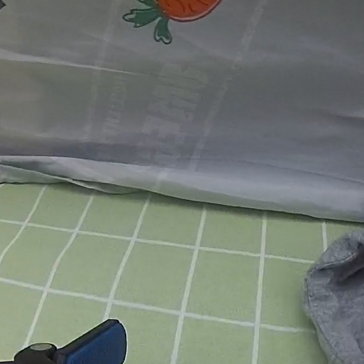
How far is the green checked sheet located at (175,269) away from the carrot-print cloth located at (307,58), in cm?
Answer:
14 cm
In three-dimensional space, how far apart are the spot at (125,317) and the spot at (288,137), in cm?
Answer:
15 cm
depth check: the green checked sheet located at (175,269) beyond the spot at (288,137)? Yes or no?
Answer:
no
Does the spot at (140,242) lie farther from the camera than the spot at (125,317)? Yes or no?
Answer:
yes
Find the depth of the spot at (10,321). In cm, please.
Answer:
19 cm
how far apart the spot at (142,179) and the spot at (72,77)
In cm, please.
Answer:
8 cm
Find the depth of the carrot-print cloth located at (307,58). In cm, please.
Answer:
21 cm
Please estimate how far the spot at (10,321) lies from the spot at (248,145). In cm, please.
Answer:
18 cm
